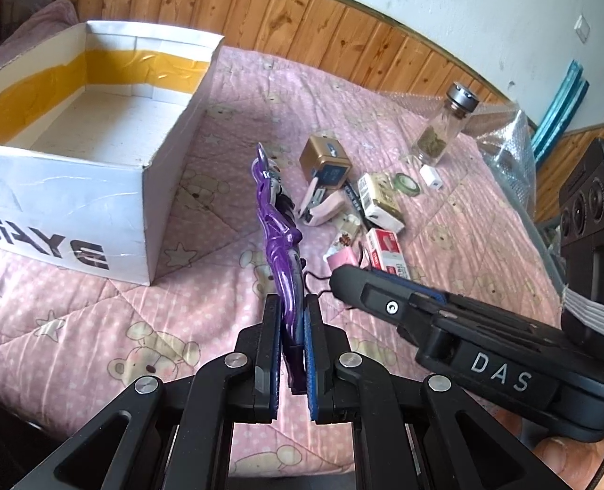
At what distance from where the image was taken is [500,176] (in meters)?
0.776

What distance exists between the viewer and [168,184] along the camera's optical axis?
0.203 m

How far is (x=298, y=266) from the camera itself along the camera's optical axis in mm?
122

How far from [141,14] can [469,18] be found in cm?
89.9

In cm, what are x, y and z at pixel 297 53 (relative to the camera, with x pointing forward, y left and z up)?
(64.5, 0.8, 50.0)

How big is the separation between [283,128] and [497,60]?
2.578ft

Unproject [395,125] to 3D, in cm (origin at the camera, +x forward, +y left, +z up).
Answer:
(61.0, -22.1, 27.2)

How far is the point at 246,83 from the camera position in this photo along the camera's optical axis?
1.627 ft

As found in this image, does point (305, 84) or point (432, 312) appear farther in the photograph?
point (305, 84)

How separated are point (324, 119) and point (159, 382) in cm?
51.9

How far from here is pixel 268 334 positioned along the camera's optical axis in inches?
3.71

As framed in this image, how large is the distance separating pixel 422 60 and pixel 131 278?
861 mm

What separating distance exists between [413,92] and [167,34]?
71.4 cm

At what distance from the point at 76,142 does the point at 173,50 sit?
0.599 feet

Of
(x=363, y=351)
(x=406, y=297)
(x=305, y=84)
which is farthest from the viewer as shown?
(x=305, y=84)

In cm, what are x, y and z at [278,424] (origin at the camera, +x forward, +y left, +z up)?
(18.7, 1.6, -13.5)

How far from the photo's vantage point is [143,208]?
0.479ft

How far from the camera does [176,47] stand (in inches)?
12.01

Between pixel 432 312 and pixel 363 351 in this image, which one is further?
pixel 363 351

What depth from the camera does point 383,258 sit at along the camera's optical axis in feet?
1.022

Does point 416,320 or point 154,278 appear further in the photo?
point 154,278

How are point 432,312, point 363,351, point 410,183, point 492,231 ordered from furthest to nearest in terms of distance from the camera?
point 492,231 → point 410,183 → point 363,351 → point 432,312

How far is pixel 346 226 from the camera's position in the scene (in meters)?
0.343
